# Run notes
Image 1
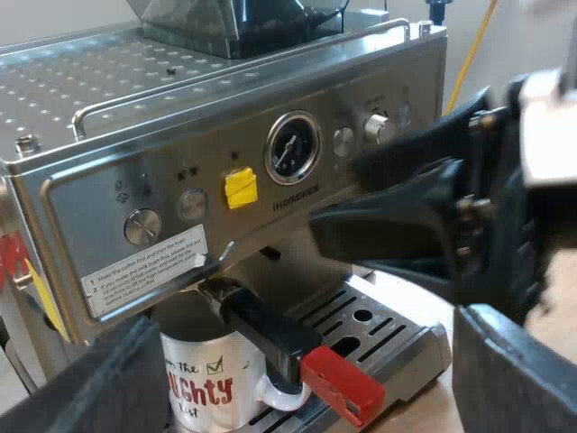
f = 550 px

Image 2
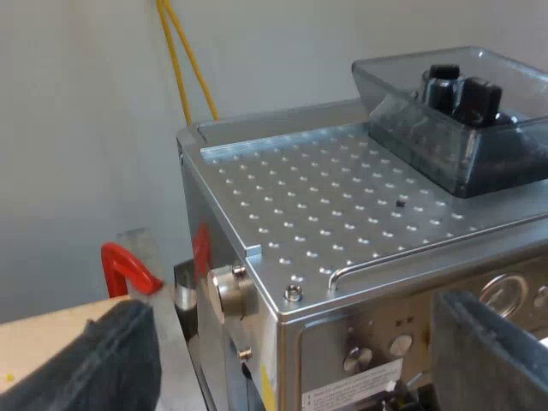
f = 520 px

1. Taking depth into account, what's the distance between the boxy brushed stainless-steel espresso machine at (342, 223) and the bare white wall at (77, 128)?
0.543 meters.
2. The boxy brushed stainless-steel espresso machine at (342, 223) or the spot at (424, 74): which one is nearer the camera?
The boxy brushed stainless-steel espresso machine at (342, 223).
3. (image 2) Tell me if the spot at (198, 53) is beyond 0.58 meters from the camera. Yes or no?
Yes.
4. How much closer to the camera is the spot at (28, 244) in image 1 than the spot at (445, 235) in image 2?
0.074 meters.
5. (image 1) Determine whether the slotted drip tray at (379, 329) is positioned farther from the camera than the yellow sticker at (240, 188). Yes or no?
Yes.
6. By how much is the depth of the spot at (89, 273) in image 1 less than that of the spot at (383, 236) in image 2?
0.061 meters.
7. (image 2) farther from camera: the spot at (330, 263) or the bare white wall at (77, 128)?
The bare white wall at (77, 128).
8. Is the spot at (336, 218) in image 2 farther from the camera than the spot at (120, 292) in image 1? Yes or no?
Yes.
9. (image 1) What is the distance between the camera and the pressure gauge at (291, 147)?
0.332 meters.
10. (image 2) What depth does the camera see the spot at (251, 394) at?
0.451 meters.
